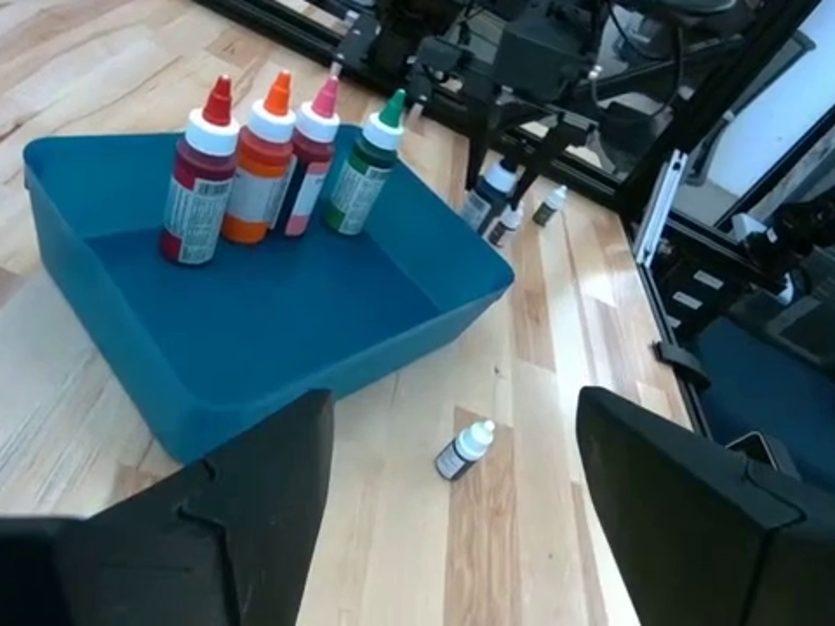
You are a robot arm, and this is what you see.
I'd like to know the width of the green-topped bottle at (364, 171). Give it in centimeters. 3.1 cm
How wide must the gripper open to fit around the red-capped bottle at (199, 197)? Give it in centimeters. 3.2 cm
What is the longest measurement of the green-topped bottle at (364, 171)? Give it in centimeters. 11.7 cm
